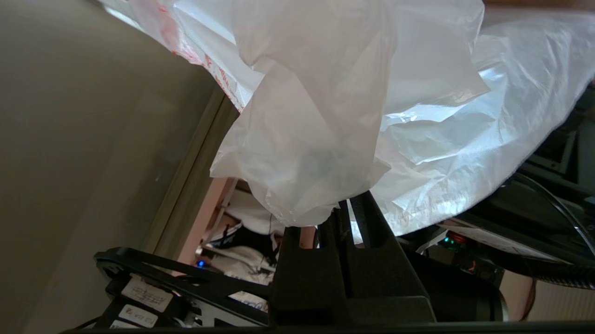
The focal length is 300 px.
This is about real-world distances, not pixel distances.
how far apart pixel (119, 282) and pixel (99, 87)
Reply in plain English. I get 660 mm.
Measure how much further back pixel (30, 23) is relative to pixel (144, 270). Reply in plain English. Something like 419 mm.
How far does pixel (30, 23) sit from pixel (126, 317)? Reply in plain English. They're about 807 mm apart.
Which lies at the greater depth: pixel (547, 239) or pixel (99, 87)? Reply in plain English. Pixel (99, 87), I'd say.
What is the depth value of pixel (119, 284)? Reply in plain English. That's 317 mm.
Give the depth of pixel (119, 282) relative to the camera. Reply in plain English. Its depth is about 319 mm.
